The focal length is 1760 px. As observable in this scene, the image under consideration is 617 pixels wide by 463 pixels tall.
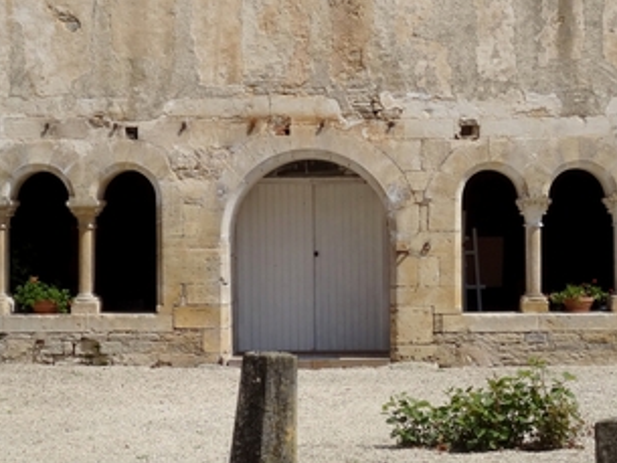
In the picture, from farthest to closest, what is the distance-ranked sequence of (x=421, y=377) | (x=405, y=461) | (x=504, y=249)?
1. (x=504, y=249)
2. (x=421, y=377)
3. (x=405, y=461)

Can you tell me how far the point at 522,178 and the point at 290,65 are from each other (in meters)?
2.34

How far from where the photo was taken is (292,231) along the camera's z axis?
675 inches

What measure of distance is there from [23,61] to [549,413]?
7.24 m

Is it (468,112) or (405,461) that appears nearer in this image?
(405,461)

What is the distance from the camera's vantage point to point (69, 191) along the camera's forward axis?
16.0 meters

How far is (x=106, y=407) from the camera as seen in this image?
13163mm

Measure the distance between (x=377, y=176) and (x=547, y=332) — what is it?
6.81 ft

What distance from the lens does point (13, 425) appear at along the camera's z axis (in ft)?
39.9

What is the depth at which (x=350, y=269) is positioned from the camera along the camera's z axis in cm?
1717

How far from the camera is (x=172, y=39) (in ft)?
52.1

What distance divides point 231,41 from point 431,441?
20.0ft

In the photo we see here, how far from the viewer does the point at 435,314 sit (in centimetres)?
1585

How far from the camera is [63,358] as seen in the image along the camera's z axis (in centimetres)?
1590

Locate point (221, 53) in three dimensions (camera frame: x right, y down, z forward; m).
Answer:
(-0.79, -1.61, 15.89)

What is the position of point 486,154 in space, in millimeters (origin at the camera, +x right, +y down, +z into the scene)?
(1612, -696, 15874)

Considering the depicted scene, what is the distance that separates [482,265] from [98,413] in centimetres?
596

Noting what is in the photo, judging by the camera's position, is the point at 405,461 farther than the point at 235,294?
No

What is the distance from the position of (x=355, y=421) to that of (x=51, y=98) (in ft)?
17.1

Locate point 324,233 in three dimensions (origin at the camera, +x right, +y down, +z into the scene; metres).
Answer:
(0.16, 0.02, 17.17)

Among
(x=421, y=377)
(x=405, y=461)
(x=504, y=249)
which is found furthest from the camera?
(x=504, y=249)

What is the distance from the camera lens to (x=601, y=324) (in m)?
15.8

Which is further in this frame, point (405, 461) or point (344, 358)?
point (344, 358)
